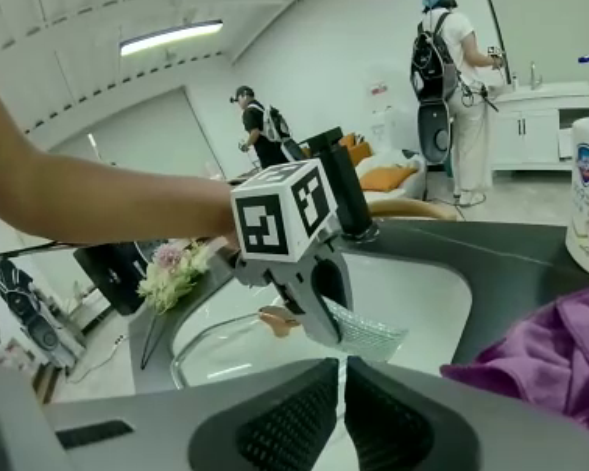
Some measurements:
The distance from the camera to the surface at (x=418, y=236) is 32.0 centimeters.
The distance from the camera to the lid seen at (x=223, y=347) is 34.8 centimeters.
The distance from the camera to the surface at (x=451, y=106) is 132.9 centimeters.
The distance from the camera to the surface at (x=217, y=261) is 60.2 centimeters.
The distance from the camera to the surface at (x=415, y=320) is 22.4 centimeters.
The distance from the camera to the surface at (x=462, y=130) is 137.4 centimeters.
